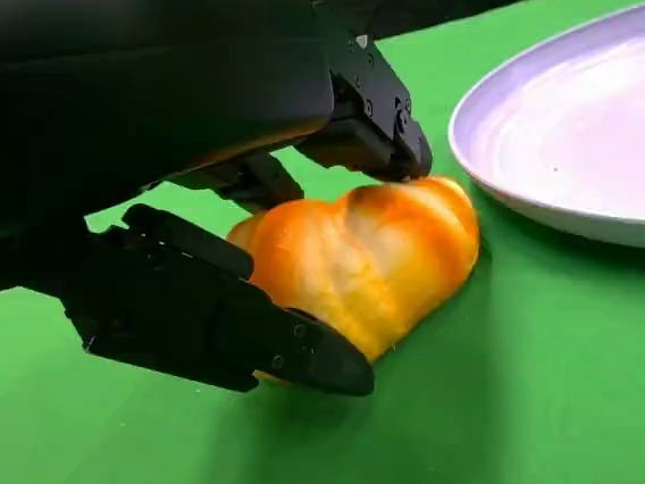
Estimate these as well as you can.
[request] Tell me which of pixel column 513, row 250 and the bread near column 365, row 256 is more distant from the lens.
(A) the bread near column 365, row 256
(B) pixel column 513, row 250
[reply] (B)
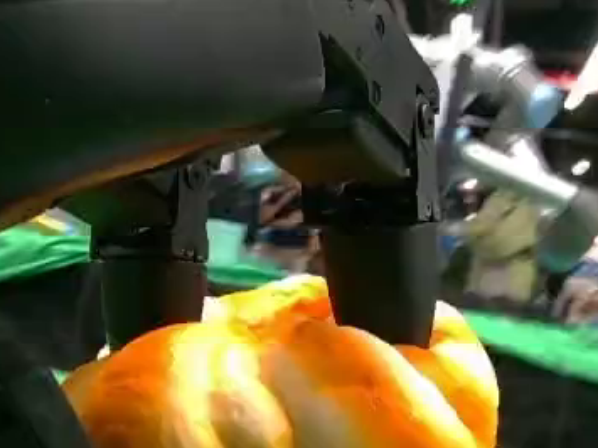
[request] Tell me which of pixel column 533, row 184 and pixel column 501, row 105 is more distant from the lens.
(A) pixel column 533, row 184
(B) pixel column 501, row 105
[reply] (B)
